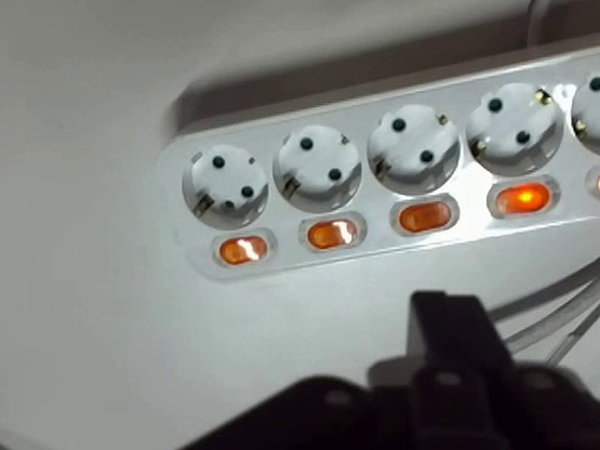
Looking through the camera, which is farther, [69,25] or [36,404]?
[36,404]

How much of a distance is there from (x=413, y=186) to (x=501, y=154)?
0.040 m

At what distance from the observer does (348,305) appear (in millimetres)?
409

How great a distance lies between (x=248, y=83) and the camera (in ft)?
1.233

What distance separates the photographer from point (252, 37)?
369 mm

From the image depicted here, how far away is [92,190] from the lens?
39.9cm

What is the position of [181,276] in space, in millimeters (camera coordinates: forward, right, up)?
(411, -62, -27)

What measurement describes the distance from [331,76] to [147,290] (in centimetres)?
14.6

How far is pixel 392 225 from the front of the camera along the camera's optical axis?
1.150 ft

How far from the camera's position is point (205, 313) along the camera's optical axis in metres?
0.417

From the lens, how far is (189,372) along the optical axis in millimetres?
430

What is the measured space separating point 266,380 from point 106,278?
101 mm

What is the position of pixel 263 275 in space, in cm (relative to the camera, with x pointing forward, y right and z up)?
(36.8, -1.7, -2.4)

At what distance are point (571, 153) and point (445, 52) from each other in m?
0.076

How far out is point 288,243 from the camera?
0.360 m

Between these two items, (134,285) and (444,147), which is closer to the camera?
(444,147)

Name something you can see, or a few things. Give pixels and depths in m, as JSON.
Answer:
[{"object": "tabletop", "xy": [42, 146], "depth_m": 0.394}, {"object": "lit orange rocker switch", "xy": [523, 198], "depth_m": 0.339}, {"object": "dark neighbour", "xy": [424, 215], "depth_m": 0.347}, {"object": "white six-socket power strip", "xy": [569, 132], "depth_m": 0.327}]

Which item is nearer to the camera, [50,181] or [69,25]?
[69,25]
